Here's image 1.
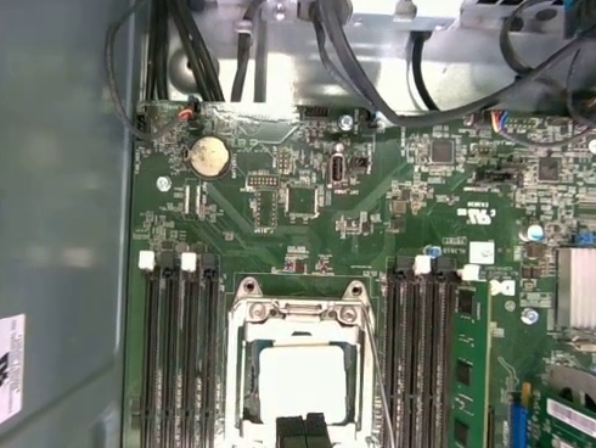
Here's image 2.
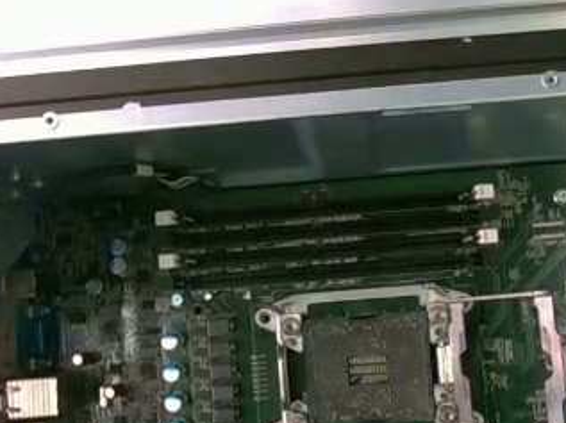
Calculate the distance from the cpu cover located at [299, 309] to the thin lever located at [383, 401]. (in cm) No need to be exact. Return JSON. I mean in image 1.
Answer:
{"result_cm": 6}
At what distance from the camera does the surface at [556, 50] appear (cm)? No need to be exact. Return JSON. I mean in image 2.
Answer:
{"result_cm": 19}
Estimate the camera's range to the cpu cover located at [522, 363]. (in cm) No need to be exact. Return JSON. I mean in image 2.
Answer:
{"result_cm": 32}
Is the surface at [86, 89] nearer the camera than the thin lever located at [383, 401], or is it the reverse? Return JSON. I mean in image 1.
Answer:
{"result": "surface at [86, 89]"}
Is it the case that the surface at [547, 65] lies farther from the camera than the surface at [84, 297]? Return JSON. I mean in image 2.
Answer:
{"result": false}
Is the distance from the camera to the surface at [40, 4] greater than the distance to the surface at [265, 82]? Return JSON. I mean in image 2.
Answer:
{"result": true}
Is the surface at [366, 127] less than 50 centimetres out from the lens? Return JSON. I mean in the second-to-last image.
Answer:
{"result": true}
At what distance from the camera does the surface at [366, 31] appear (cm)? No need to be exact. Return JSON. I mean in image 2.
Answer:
{"result_cm": 37}
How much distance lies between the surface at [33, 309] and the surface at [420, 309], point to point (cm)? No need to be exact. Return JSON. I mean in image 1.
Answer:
{"result_cm": 18}
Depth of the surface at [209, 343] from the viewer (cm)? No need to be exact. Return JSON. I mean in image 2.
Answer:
{"result_cm": 34}
